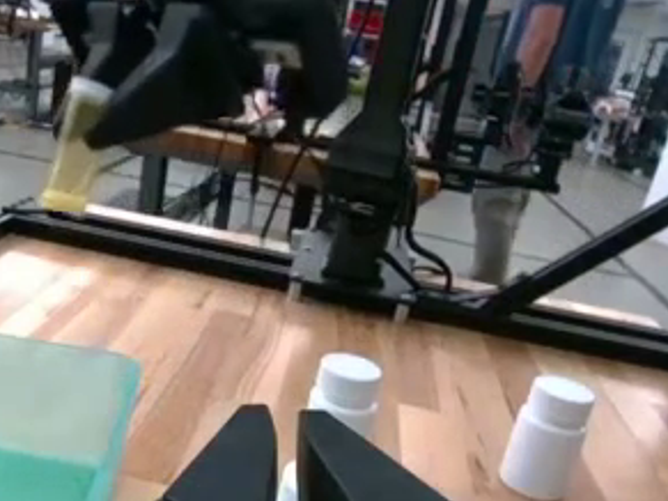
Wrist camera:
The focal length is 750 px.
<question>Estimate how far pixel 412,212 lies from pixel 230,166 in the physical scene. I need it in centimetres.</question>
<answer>103.4 cm</answer>
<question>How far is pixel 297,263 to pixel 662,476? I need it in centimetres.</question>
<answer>38.0 cm</answer>
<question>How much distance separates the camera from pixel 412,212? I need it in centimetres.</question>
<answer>78.9 cm</answer>
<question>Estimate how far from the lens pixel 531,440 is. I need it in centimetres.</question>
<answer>47.6 cm</answer>
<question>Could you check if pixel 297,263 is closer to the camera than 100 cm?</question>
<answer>yes</answer>
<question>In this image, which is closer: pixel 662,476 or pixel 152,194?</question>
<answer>pixel 662,476</answer>
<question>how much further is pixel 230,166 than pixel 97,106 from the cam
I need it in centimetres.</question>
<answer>140.8 cm</answer>
